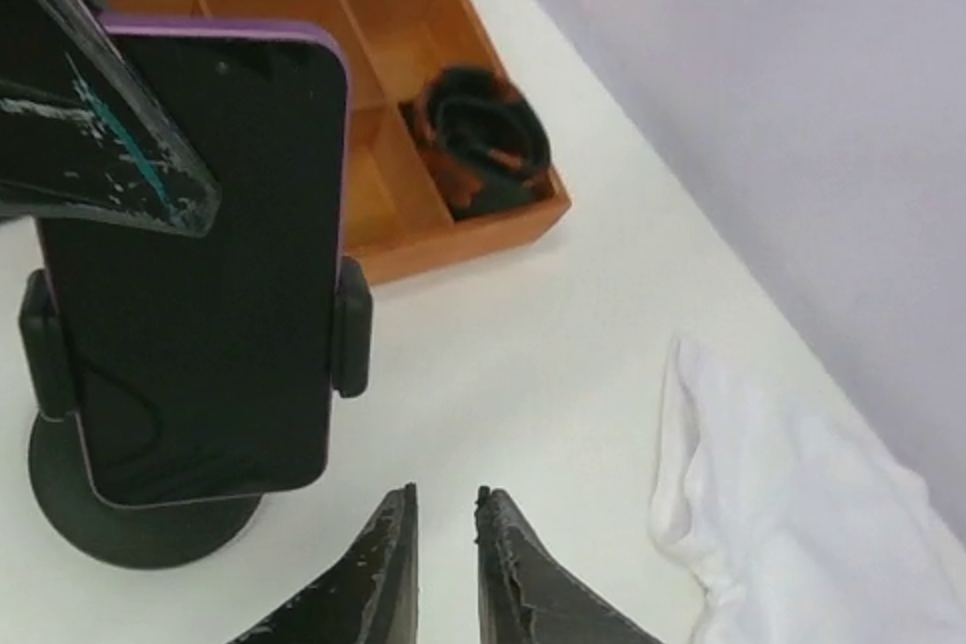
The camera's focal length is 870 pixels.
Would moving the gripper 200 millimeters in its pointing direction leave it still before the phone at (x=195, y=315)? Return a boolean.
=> False
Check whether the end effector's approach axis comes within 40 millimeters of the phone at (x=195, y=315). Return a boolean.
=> False
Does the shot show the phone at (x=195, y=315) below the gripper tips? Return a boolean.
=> False
